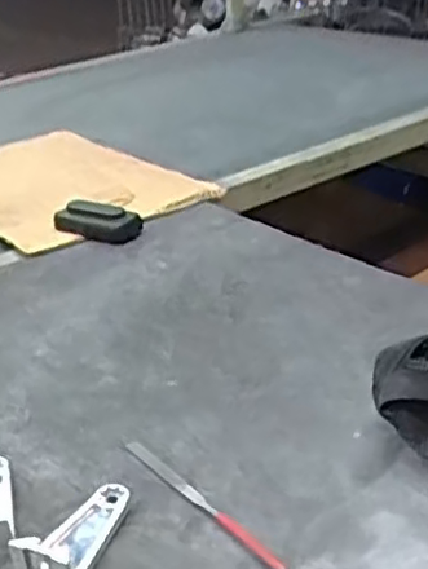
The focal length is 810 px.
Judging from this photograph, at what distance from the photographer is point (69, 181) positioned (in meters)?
1.19

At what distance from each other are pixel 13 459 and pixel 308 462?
0.731 ft

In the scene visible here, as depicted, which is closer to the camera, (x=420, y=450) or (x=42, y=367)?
(x=420, y=450)

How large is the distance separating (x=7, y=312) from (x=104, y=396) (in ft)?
0.67

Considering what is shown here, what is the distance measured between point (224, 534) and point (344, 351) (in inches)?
10.30

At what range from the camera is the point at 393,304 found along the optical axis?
811 mm

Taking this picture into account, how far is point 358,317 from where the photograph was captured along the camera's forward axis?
0.80 m

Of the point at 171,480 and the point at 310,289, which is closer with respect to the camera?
the point at 171,480

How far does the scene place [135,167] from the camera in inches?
47.54

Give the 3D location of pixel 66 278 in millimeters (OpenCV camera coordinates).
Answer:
(-164, -7, 906)

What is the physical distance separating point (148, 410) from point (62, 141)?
2.595 ft

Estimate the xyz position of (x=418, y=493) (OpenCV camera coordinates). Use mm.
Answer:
(140, 143, 557)

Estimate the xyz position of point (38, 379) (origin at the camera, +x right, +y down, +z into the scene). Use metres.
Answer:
(-0.156, 0.084, 0.709)

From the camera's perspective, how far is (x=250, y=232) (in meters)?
0.97

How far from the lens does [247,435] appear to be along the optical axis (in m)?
0.64

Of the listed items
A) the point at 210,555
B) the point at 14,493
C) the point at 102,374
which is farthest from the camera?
the point at 102,374

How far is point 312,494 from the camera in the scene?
0.56 m

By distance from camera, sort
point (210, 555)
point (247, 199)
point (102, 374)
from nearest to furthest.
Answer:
point (210, 555) < point (102, 374) < point (247, 199)

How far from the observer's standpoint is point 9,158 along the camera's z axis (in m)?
1.28

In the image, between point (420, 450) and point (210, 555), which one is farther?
point (420, 450)

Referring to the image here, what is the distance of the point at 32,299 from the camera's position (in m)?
0.86

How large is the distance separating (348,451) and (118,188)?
0.63 metres

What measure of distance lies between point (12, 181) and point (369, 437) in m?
0.75
